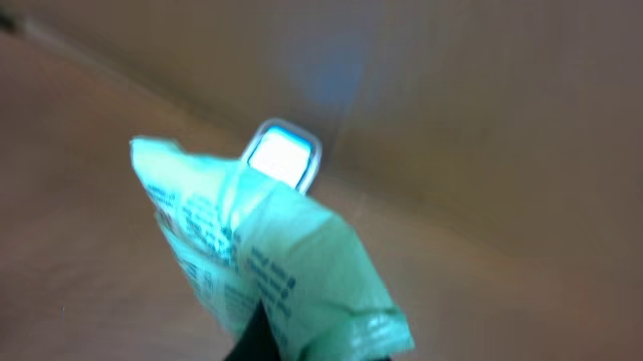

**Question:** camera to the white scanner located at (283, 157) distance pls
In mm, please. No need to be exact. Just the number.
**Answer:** 400

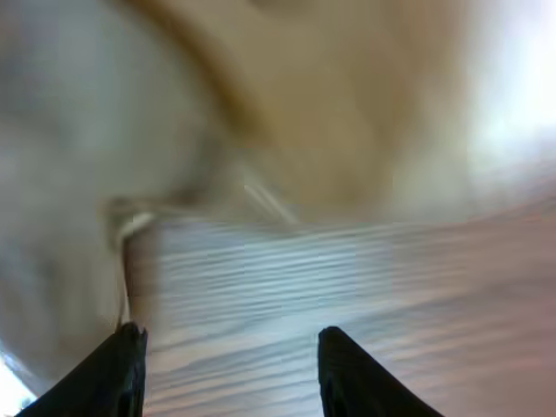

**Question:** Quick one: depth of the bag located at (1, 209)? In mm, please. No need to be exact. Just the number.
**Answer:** 109

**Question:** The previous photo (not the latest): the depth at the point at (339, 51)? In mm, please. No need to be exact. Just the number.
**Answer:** 351

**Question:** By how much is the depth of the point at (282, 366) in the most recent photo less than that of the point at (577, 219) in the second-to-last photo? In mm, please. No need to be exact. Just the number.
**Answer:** 270

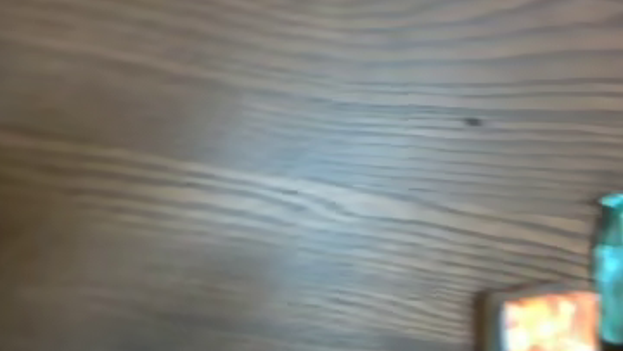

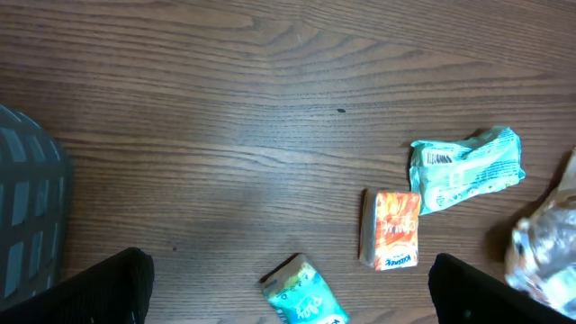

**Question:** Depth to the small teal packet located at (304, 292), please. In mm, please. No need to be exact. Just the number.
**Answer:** 253

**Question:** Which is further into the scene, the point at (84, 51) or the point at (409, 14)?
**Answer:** point at (409, 14)

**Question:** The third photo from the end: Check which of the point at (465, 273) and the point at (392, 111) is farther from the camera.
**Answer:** point at (465, 273)

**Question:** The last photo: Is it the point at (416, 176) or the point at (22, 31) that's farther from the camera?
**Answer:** point at (416, 176)

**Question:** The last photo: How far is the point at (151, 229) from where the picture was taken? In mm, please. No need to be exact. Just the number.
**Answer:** 254

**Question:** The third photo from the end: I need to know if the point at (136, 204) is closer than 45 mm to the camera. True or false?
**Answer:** false

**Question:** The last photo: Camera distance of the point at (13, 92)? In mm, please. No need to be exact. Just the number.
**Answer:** 230

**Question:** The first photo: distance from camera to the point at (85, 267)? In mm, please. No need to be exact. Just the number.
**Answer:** 388

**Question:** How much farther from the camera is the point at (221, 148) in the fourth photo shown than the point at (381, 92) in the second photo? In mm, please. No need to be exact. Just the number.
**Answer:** 165

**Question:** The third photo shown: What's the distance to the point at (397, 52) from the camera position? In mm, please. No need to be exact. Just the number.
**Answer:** 287

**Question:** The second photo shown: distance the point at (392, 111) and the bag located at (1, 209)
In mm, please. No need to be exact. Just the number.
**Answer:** 120

